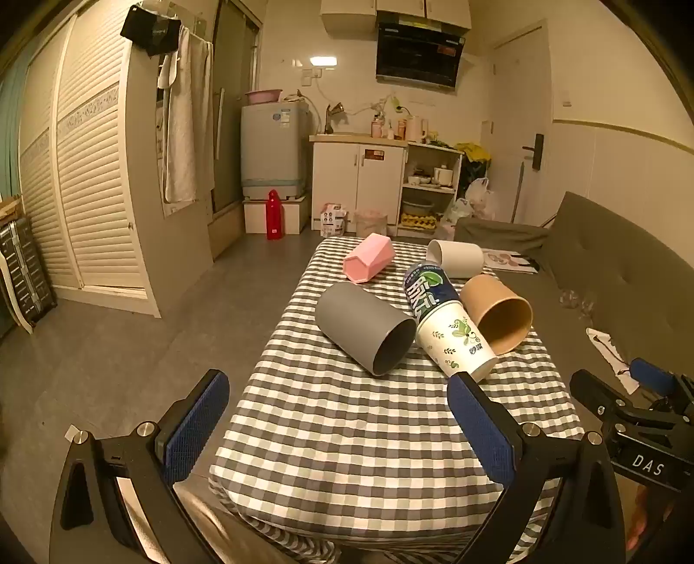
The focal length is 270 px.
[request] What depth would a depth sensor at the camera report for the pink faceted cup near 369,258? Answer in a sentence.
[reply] The scene depth at the pink faceted cup near 369,258 is 16.7 in.
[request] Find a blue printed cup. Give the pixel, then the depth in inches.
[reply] 427,286, 12.7 in
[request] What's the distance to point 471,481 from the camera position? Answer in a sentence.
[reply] Point 471,481 has a depth from the camera of 6.5 in.
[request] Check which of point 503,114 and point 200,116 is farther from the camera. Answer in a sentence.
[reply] Given point 503,114 and point 200,116, the farther one from the lens is point 503,114.
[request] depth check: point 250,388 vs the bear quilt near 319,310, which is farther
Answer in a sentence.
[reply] I can't answer that: there isn't a bear quilt in the photo.
